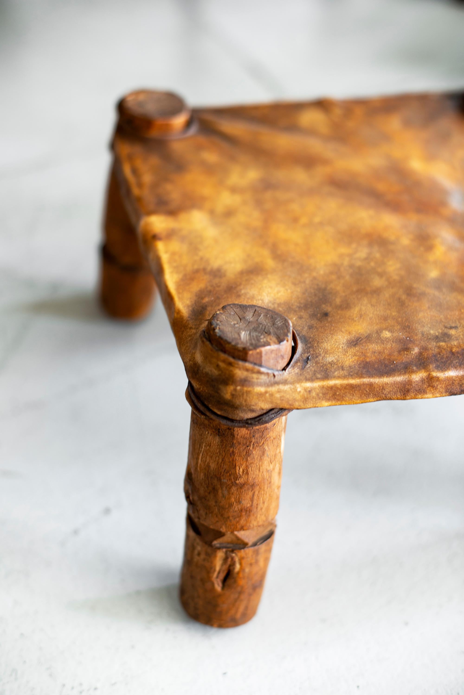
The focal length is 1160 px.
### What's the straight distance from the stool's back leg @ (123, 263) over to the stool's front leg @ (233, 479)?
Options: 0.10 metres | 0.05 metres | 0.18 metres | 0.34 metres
0.34 metres

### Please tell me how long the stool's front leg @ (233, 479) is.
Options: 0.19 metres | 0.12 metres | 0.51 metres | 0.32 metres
0.19 metres

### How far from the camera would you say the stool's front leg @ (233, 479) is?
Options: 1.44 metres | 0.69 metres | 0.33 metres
0.69 metres

